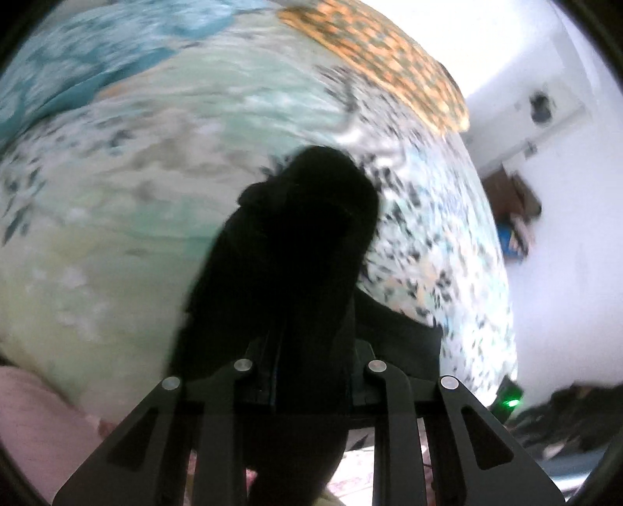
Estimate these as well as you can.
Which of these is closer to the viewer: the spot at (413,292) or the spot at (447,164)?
spot at (413,292)
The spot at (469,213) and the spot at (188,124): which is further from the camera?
spot at (469,213)
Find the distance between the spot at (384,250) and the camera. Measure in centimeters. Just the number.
44.6
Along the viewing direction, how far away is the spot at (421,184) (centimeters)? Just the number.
61.6
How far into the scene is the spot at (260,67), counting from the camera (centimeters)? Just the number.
46.7
